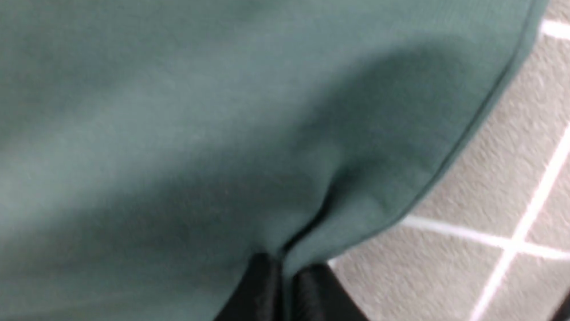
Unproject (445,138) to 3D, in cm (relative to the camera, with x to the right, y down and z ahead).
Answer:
(3.3, -0.4, 10.6)

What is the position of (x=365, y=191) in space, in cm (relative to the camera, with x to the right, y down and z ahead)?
(1.7, 0.7, 11.1)

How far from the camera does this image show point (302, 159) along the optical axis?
107mm

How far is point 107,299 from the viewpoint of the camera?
12.4cm

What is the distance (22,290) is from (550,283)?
0.127m

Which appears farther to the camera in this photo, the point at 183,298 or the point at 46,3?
the point at 183,298

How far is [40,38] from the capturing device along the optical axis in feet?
0.322

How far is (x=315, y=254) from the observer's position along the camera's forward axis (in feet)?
0.371

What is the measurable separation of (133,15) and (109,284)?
6.3 cm

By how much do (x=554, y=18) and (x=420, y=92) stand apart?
0.027 metres

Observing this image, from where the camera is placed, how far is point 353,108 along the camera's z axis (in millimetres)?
104

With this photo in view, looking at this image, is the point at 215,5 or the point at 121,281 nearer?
the point at 215,5

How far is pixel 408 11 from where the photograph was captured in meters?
0.096

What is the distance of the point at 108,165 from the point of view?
0.105 metres

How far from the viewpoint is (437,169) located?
109 millimetres

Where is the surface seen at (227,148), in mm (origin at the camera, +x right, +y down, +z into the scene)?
(-12, -2, 105)

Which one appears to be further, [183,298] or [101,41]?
[183,298]

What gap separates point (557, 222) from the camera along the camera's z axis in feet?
0.392

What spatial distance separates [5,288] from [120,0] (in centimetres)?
7.4
